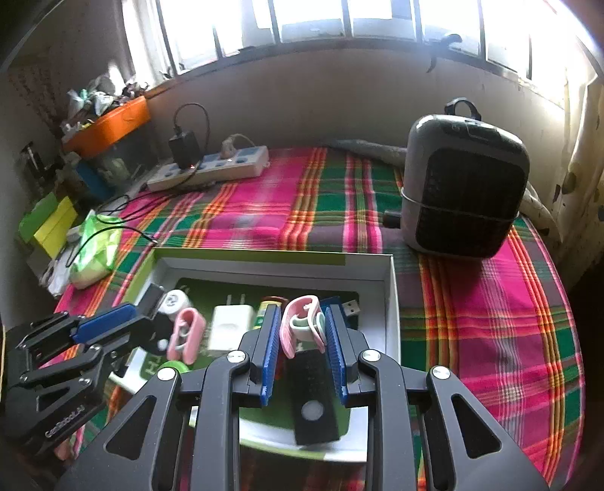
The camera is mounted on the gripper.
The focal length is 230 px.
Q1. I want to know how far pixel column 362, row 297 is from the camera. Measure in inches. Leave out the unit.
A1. 7.4

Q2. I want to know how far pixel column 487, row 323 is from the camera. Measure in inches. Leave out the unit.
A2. 5.9

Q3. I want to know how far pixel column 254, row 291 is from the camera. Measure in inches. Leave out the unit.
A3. 8.2

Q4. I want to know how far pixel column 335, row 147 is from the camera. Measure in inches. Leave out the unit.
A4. 15.6

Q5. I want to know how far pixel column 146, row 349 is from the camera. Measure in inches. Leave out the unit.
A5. 6.3

